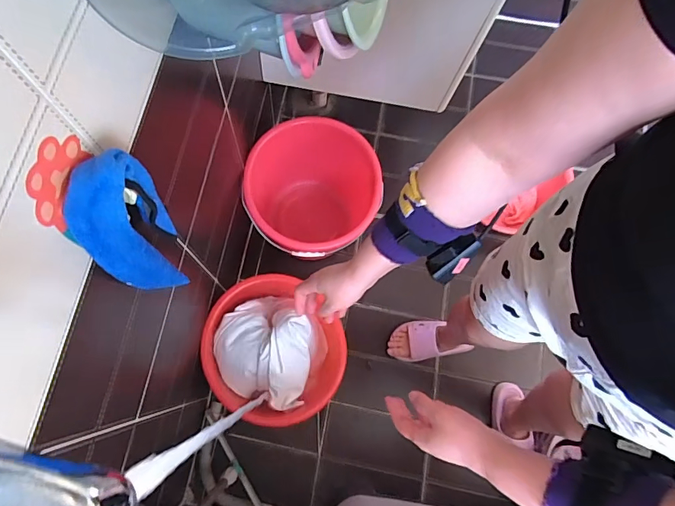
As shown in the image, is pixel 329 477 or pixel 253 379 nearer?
pixel 253 379

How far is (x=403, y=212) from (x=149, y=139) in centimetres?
68.6

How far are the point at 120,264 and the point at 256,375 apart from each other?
2.037ft

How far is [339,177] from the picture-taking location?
130.6cm

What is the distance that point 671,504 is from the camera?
1.129 feet

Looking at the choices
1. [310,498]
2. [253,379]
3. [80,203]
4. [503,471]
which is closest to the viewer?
[80,203]

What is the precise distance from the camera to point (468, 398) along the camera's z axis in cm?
139.7

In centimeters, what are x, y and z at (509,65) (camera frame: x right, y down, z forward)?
(57.9, -63.9, 151.8)

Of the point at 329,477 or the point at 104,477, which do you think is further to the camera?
the point at 329,477

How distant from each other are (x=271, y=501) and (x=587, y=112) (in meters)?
1.210

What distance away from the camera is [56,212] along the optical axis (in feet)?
1.197

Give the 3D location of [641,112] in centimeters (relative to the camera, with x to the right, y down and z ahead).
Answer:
(19.2, -9.0, 29.1)

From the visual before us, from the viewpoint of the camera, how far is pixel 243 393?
3.405ft

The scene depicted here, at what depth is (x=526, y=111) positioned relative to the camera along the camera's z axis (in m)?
0.344

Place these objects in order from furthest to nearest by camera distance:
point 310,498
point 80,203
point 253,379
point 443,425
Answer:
point 310,498 → point 253,379 → point 443,425 → point 80,203

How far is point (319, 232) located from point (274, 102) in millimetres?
468

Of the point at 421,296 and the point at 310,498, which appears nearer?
the point at 310,498

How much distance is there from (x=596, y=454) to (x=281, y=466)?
38.65 inches

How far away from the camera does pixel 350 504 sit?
3.232 feet

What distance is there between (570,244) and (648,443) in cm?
33.5

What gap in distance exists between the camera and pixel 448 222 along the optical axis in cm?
46.8

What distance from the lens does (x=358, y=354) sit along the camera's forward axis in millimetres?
1306

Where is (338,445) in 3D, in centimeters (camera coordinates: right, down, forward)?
(-0.1, 56.2, 125.3)
